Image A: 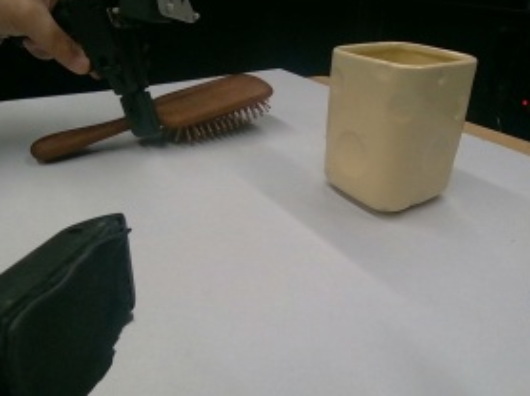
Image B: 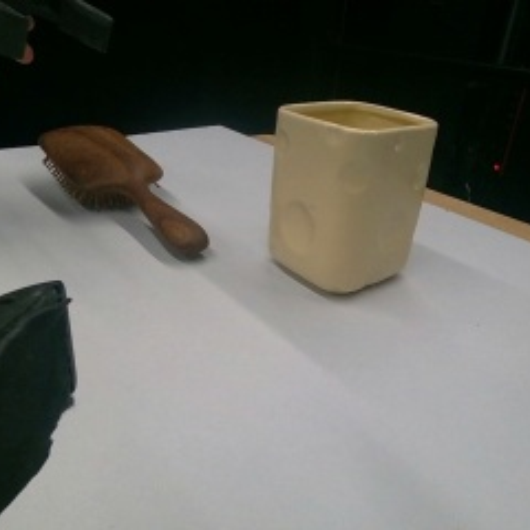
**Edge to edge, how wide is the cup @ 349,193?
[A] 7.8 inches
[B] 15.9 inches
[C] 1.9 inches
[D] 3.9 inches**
[D] 3.9 inches

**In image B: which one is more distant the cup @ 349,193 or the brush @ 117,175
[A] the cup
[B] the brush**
[B] the brush

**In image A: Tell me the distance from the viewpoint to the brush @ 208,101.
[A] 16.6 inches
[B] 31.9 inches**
[A] 16.6 inches

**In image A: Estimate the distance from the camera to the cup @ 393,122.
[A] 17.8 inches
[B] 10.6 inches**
[B] 10.6 inches

